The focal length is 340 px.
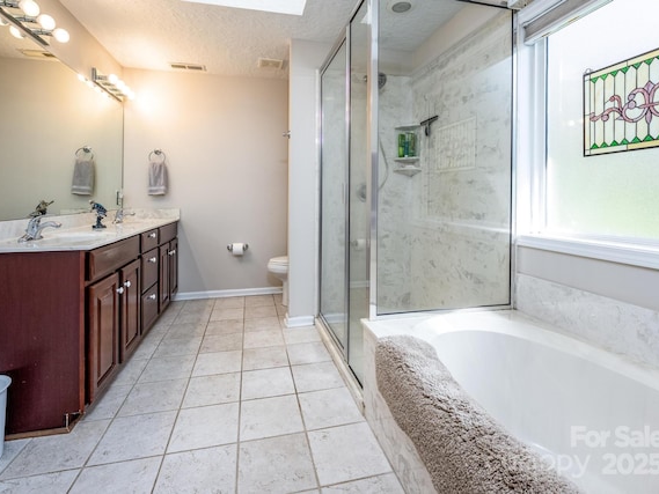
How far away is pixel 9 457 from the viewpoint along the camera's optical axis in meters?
1.35

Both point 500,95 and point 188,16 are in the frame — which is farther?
point 188,16

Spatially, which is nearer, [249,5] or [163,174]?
[249,5]

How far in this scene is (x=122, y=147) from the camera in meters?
3.32

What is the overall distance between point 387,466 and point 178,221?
3077mm

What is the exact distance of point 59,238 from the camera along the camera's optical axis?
1932 mm

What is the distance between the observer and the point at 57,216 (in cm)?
229

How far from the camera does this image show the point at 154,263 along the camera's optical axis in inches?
105

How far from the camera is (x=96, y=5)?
91.4 inches

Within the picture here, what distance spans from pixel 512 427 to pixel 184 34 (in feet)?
11.0

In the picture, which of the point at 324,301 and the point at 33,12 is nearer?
the point at 33,12

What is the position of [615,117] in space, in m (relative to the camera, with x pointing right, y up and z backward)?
(1.15, 0.52, -1.41)

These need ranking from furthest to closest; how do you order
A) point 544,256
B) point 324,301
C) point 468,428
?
point 324,301 → point 544,256 → point 468,428

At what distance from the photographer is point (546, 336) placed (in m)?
1.52

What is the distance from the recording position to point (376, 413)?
1.52 meters

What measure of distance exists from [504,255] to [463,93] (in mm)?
1087

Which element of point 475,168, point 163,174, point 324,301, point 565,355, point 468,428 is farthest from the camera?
point 163,174

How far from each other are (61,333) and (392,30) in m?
2.35

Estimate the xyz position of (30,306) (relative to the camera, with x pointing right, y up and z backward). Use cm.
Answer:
(-129, -26, -144)

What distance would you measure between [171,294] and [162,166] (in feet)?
4.26

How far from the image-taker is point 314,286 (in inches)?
116

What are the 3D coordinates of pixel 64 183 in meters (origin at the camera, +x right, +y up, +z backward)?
(-1.89, 0.45, -2.37)

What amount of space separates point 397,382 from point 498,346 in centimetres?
70
